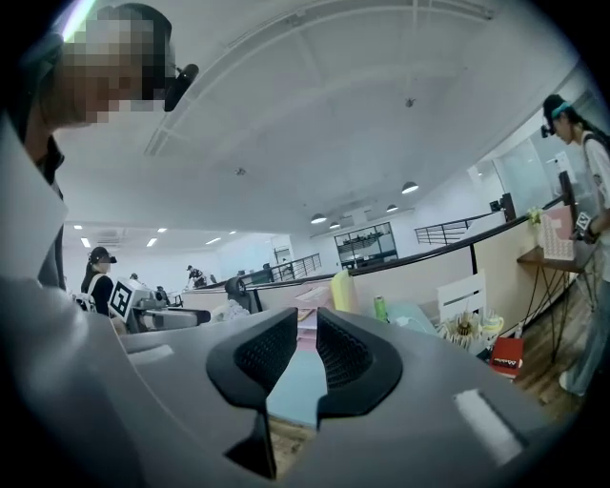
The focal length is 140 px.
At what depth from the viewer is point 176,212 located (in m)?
2.245

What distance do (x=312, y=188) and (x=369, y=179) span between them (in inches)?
90.34

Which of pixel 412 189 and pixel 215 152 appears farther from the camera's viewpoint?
pixel 412 189

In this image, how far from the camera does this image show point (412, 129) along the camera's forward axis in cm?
268.7

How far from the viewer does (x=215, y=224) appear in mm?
3008

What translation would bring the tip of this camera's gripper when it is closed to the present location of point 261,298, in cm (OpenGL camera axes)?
(-41.3, -53.0, -115.7)

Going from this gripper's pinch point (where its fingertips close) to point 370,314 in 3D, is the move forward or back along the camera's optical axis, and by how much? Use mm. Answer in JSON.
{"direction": "forward", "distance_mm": 709}

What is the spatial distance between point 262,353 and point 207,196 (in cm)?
365.5

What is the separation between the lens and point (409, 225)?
6066mm

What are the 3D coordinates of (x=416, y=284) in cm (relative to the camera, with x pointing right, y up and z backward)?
(75.6, -32.5, -81.6)

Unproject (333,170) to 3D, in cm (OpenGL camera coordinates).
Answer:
(82.8, 205.1, -408.7)

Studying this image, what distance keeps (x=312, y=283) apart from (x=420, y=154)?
5569 mm

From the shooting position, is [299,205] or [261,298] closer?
[261,298]

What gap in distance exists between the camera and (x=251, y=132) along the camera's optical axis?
2252mm

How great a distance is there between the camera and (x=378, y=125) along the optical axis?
2.628 metres

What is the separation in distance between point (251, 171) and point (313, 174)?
71.52 inches

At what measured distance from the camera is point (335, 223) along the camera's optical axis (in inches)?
272.60

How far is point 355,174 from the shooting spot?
4547 mm

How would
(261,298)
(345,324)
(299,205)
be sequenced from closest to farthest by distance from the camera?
(345,324)
(261,298)
(299,205)

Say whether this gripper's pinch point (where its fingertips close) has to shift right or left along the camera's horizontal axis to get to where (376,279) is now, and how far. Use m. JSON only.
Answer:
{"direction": "right", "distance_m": 0.497}

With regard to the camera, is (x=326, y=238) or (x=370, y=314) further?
(x=326, y=238)

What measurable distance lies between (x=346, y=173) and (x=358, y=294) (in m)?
4.384

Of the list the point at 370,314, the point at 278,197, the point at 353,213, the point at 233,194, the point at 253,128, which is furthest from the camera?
the point at 353,213

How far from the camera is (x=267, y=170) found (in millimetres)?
3392

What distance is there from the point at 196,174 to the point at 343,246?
6631mm

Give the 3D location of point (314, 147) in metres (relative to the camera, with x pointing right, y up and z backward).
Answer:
(0.193, 2.152, -3.085)

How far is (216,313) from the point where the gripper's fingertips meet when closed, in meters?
0.764
